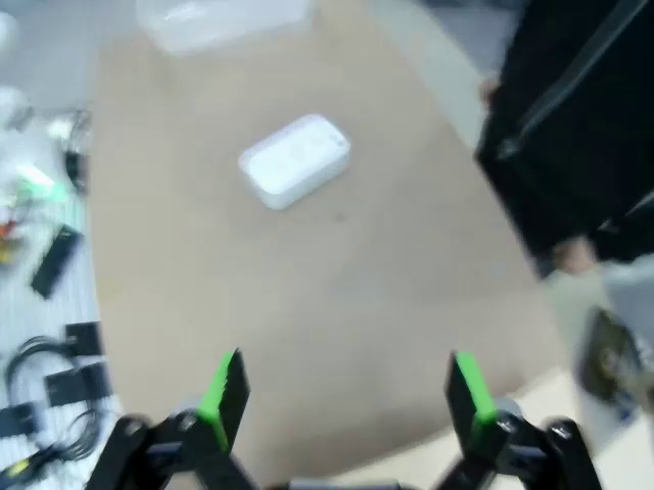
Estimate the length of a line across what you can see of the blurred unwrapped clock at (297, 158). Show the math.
Actual span ≈ 9.4 cm
Edges: (279, 130), (316, 188)
Span in the image = √((316 − 279)² + (188 − 130)²) = 69 px
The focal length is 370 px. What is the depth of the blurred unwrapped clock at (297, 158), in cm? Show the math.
Distance = focal length × actual span ÷ span in the image = 370 × 9.4 ÷ 69 = 50.4 cm
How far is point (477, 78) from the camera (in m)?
1.776
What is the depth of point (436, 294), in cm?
46.3
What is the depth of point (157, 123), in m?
0.541
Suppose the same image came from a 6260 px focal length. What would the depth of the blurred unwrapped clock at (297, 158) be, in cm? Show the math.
Distance = focal length × actual span ÷ span in the image = 6260 × 9.4 ÷ 69 = 852.8 cm
